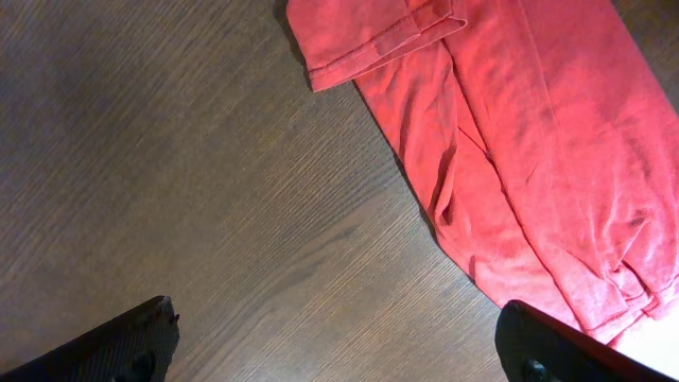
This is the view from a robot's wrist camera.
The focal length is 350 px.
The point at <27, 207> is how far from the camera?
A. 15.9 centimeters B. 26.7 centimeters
B
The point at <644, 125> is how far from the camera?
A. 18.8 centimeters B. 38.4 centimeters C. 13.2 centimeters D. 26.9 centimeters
D
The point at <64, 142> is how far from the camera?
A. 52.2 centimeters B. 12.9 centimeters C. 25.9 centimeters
C
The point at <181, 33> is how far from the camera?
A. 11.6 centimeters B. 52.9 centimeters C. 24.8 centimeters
C
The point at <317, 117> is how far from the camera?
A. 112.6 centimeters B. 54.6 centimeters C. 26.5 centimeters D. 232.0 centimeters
C
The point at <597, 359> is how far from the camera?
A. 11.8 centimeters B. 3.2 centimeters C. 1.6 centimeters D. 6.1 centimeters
D
